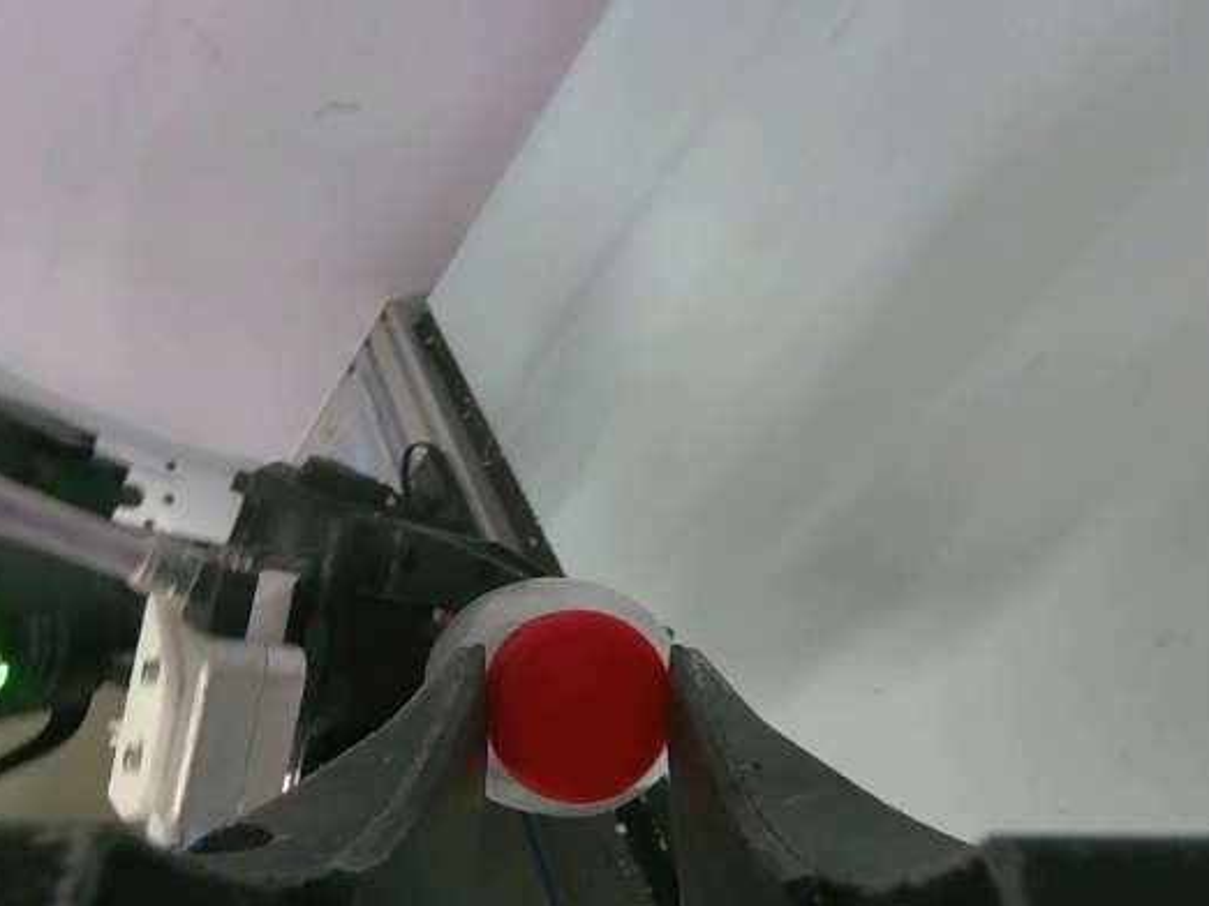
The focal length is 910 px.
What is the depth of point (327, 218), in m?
0.74
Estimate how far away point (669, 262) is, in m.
0.53
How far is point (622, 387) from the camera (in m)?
0.53
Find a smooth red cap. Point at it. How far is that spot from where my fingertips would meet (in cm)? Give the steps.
Where the fingertips would meet: at (580, 662), depth ~ 14.9 cm
Smooth red cap: at (574, 680), depth ~ 14.0 cm
Forward = object depth - fingertip depth = 14.0 - 14.9 = -0.9 cm
Right of the fingertips ~ -0.1 cm
Down from the fingertips ~ 0.2 cm
Distance = sqrt(forward**2 + right**2 + down**2) = sqrt((-0.9)**2 + (-0.1)**2 + 0.2**2) = 0.9 cm
